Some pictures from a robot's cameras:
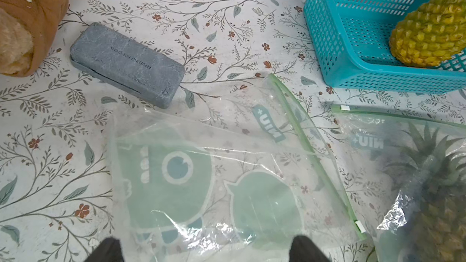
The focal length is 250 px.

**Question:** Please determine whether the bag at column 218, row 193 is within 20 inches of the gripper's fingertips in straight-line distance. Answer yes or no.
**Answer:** yes

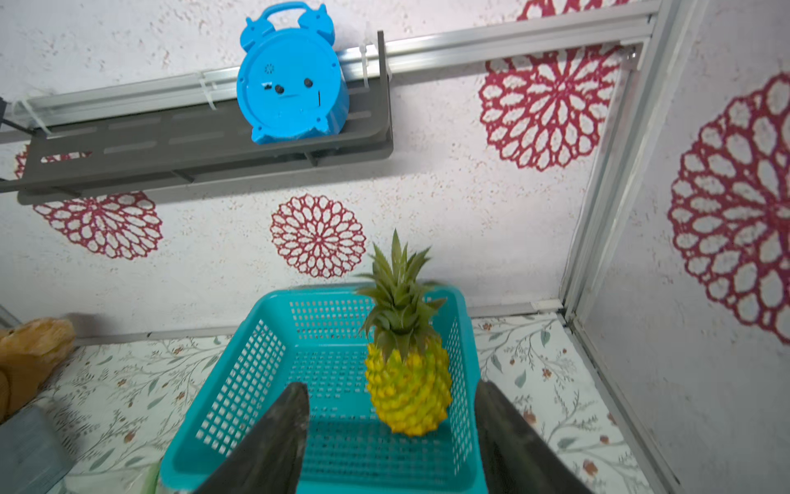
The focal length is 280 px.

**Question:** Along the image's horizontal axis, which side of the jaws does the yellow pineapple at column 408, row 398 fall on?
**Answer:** right

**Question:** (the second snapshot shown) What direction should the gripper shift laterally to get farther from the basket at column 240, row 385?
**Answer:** right

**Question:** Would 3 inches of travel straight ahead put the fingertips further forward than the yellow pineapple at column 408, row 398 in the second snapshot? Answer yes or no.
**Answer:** no

